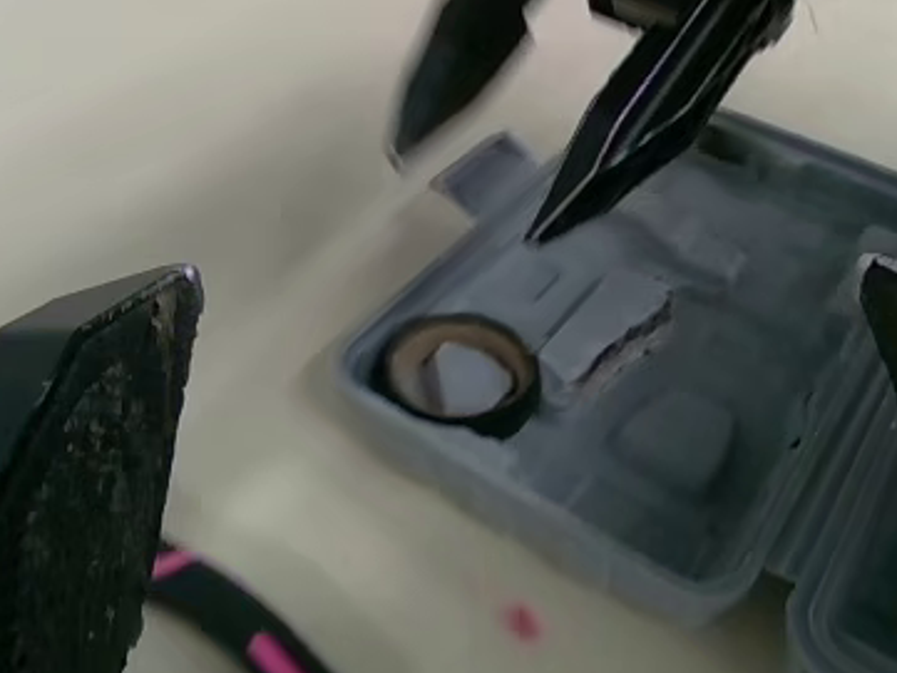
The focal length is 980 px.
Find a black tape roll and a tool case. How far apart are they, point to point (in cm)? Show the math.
Black tape roll: pixel (403, 361), depth ≈ 26.6 cm
Tool case: pixel (734, 455), depth ≈ 25.0 cm
Gap across the image ≈ 8.8 cm
Depth gap = 26.6 - 25.0 = 1.6 cm
Straight-line distance = sqrt(gap across the image^2 + depth gap^2) = sqrt(8.8^2 + 1.6^2) = 8.9 cm
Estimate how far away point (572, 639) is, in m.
0.21
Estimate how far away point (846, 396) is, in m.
0.26
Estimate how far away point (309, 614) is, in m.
0.21
